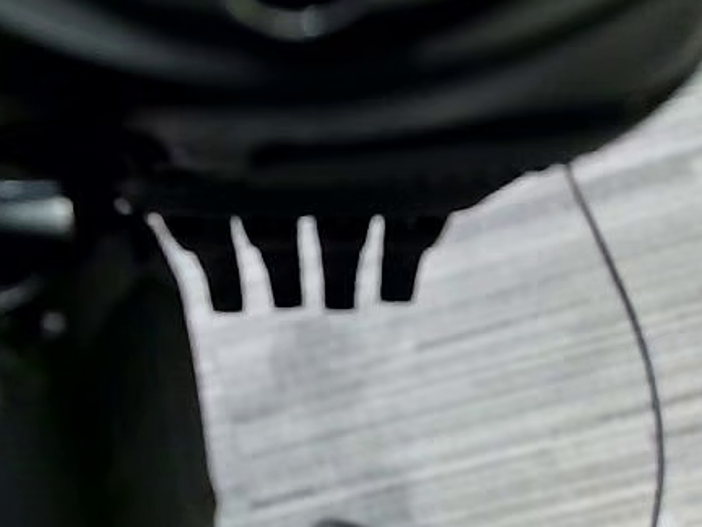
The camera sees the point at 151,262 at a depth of 3.6 inches.
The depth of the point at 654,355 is 24.3 inches.
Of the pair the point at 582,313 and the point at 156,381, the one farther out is the point at 582,313.
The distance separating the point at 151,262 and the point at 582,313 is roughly 25.0 inches.
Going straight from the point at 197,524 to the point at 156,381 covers 1.7 inches.
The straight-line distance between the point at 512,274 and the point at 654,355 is 7.7 inches.
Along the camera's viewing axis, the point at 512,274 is 25.6 inches out.
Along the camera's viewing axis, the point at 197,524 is 4.2 inches out.
